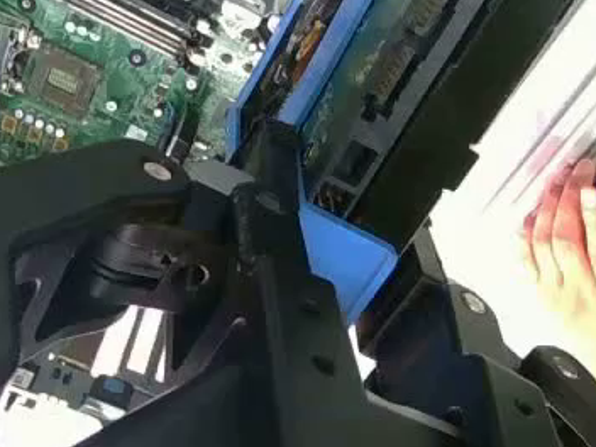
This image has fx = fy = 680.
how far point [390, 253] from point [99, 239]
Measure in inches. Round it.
2
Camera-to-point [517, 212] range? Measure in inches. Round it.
20
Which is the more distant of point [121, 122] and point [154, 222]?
point [121, 122]
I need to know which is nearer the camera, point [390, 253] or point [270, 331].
point [270, 331]
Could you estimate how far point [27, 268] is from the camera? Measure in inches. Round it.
3
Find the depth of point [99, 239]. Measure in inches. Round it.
4
